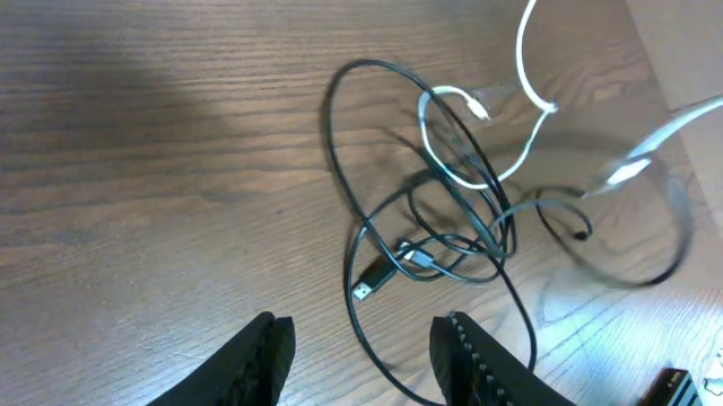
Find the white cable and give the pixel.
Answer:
(477, 185)

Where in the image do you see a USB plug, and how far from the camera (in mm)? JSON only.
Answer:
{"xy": [364, 290], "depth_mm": 294}

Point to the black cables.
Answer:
(479, 224)

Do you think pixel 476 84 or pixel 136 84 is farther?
pixel 476 84

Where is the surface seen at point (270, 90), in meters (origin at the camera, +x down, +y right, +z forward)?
(-0.090, -0.074, 0.291)

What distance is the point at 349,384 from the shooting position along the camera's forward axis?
0.897 ft

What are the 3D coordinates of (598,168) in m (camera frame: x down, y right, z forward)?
(-0.050, 0.337, 0.524)

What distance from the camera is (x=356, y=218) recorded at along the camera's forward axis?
12.07 inches

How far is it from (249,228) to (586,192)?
1.481ft

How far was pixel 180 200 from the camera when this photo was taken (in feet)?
0.792

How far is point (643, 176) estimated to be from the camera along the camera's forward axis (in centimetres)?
59.1

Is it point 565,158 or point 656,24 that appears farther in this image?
point 656,24

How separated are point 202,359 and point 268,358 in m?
0.177

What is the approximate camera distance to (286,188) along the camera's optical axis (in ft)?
0.921

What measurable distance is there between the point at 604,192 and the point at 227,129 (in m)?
0.511

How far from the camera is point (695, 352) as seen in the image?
555mm

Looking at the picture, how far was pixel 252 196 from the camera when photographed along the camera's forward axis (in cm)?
26.6

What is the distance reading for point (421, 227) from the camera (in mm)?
339

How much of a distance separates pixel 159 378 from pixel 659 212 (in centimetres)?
71.6

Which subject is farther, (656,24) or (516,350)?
(656,24)
